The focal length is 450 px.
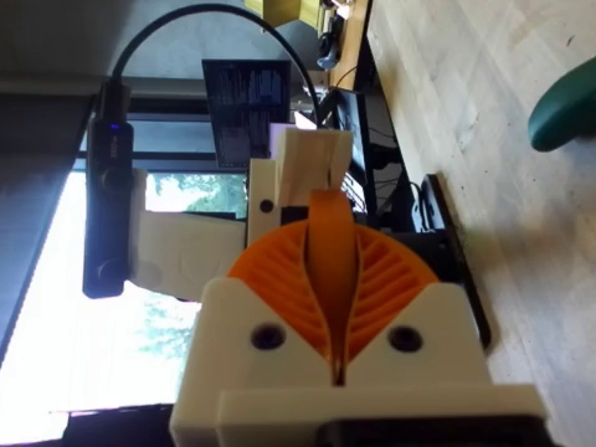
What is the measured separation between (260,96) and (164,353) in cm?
128.1

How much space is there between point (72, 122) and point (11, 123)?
330 mm

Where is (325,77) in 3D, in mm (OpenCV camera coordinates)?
(104, -539, 1664)

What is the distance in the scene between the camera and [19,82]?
112.54 inches

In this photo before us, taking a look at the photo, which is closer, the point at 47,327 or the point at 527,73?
the point at 527,73

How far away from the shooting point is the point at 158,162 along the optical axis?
9.205 ft

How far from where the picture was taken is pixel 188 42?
2628 millimetres

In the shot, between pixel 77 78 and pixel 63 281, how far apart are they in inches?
52.26

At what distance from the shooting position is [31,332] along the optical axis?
2.159 m

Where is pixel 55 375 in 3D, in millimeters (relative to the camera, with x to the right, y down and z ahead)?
(-1062, 668, 2067)

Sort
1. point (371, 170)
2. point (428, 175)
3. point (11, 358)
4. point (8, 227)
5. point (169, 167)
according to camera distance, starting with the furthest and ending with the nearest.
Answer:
1. point (169, 167)
2. point (8, 227)
3. point (11, 358)
4. point (371, 170)
5. point (428, 175)

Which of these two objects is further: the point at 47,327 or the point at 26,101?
the point at 26,101

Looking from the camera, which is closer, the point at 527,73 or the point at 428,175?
the point at 527,73

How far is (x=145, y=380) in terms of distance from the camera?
6.907 ft

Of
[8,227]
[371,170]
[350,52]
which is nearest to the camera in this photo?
[371,170]

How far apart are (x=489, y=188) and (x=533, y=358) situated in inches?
5.39

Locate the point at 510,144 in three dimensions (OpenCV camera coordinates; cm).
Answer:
(16.1, -6.0, 33.4)

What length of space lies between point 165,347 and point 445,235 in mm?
2010

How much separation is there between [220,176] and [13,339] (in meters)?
1.326

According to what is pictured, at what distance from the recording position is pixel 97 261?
12.45 inches

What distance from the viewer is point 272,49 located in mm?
2625

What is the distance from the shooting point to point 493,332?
1.191 ft

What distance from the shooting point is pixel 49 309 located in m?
2.237
